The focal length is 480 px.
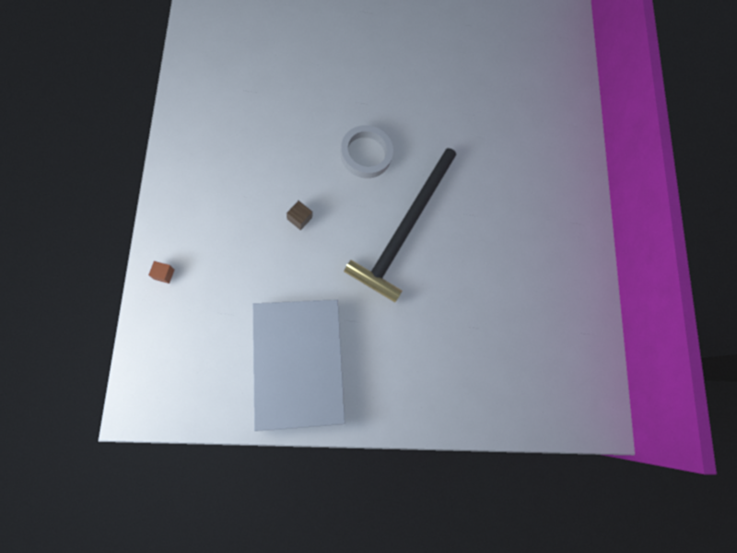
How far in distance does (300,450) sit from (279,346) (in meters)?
0.88

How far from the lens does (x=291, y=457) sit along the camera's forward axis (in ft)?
5.11

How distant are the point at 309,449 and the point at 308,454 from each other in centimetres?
1.7

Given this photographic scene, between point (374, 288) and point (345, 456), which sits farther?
point (345, 456)

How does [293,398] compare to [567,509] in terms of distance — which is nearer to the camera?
[293,398]

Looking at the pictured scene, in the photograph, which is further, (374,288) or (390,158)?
(390,158)

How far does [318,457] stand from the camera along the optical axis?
5.146ft

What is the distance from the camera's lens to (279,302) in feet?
2.72

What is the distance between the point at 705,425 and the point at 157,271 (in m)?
0.91

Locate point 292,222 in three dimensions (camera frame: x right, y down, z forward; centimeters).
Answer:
(-14.1, -10.0, 89.5)

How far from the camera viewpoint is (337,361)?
816mm

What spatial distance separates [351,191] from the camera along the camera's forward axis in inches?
36.78

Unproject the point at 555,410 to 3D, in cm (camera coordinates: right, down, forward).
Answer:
(34.1, 24.4, 87.8)

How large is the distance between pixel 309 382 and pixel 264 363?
0.262 feet

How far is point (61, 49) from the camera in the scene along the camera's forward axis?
5.928ft

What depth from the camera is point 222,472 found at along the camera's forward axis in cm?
152.3

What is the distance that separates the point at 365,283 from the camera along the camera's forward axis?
2.867 ft
